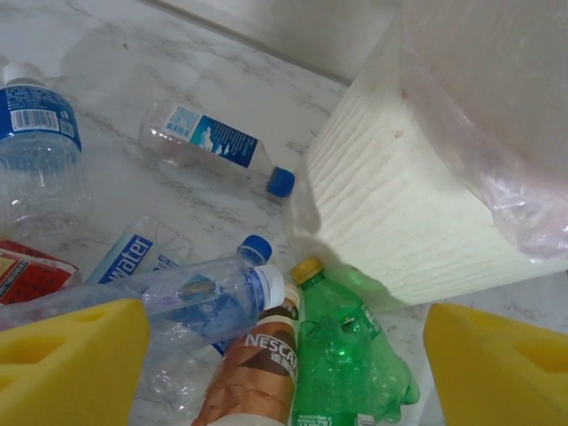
Q: If the green bottle at (326,297) is towed to the right on screen, is it being pulled toward the small bottle at (190,139)?
(A) no
(B) yes
A: A
Q: Is a small rightward camera yaw a good way to centre the small white cap at (16,70)?
(A) no
(B) yes
A: A
Q: If a person looks straight into the lens, is the green bottle at (326,297) on their left side relative to the small white cap at (16,70)?
(A) yes
(B) no
A: A
Q: Sweeping sideways from the photo's centre, which direction gets you to the edge without ever passing the small bottle at (190,139), left or right?
(A) left
(B) right
A: B
